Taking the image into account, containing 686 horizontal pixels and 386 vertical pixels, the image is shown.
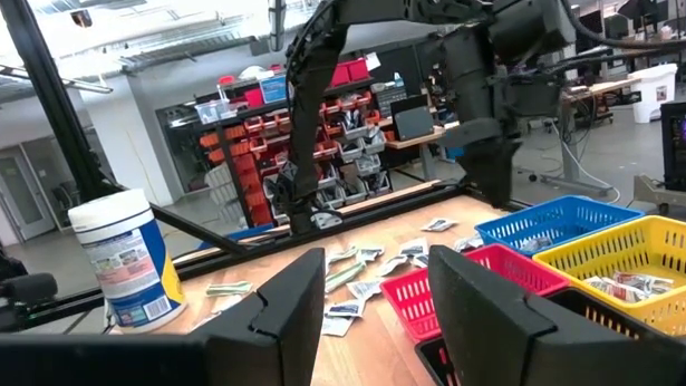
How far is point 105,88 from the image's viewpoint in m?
4.75

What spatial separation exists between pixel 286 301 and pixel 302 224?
2.308ft

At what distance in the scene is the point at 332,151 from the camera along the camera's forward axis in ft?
7.67

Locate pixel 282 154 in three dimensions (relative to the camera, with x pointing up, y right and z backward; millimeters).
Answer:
(254, -399, -2393)

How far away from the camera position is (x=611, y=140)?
381.8 centimetres

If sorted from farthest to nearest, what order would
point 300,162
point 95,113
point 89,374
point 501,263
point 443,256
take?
1. point 95,113
2. point 300,162
3. point 501,263
4. point 443,256
5. point 89,374

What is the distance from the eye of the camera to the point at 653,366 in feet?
0.12

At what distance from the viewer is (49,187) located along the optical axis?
5.04 metres

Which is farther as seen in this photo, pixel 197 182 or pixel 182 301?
pixel 197 182

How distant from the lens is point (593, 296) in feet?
0.96

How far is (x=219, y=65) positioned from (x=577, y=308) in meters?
5.50

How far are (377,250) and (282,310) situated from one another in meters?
0.57

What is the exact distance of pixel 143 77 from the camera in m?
4.94

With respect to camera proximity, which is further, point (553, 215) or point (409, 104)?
point (409, 104)

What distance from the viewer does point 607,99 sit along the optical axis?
2.73 m

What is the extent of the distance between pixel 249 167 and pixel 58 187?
408.0 cm

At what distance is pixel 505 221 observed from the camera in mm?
488

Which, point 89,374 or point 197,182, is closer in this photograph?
point 89,374

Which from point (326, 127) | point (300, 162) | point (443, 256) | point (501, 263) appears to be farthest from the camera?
point (326, 127)

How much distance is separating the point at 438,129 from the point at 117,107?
4498mm

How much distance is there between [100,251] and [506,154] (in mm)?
561

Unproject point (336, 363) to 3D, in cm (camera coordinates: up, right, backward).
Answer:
(-18.0, -0.7, -37.8)

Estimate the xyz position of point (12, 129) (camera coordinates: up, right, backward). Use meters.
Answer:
(0.832, -4.361, -4.698)
